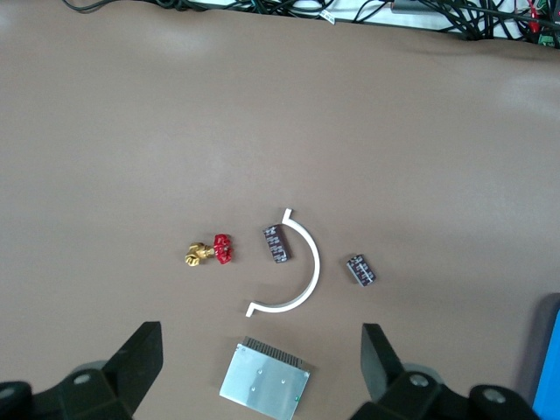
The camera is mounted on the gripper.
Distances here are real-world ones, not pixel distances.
Query: How far is it from the spot at (154, 396) over to the spot at (427, 183)?
Result: 62.1 centimeters
Query: Depth estimate for the spot at (508, 233), please.
Result: 56.3 centimeters
Query: How far away does the spot at (154, 396) sit from the point where this was shot?
Result: 62.2 centimeters
Query: What's the camera's distance to the spot at (536, 61)?
Result: 54.7 centimeters
Query: Guess how far the spot at (127, 276) is from the lens.
Result: 61.6 centimeters
